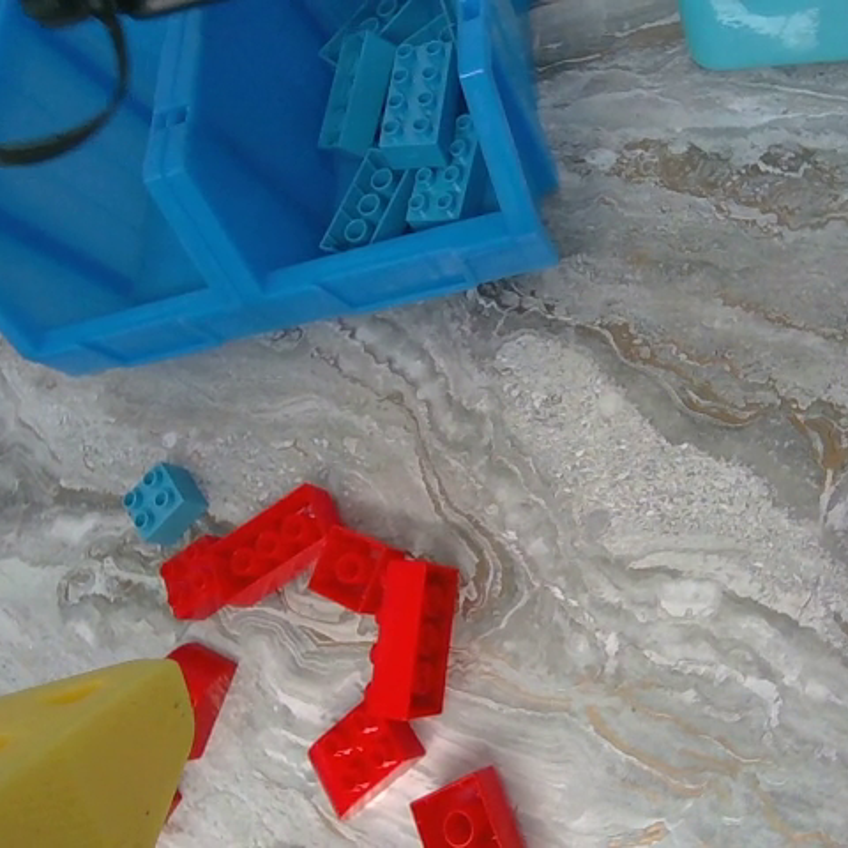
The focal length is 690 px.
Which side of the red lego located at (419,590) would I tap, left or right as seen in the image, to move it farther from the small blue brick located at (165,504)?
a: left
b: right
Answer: a: left
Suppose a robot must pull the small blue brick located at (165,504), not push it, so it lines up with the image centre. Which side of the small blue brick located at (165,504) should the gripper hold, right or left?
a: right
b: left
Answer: a: right
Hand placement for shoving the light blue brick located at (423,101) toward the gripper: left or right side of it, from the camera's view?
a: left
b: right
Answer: a: left
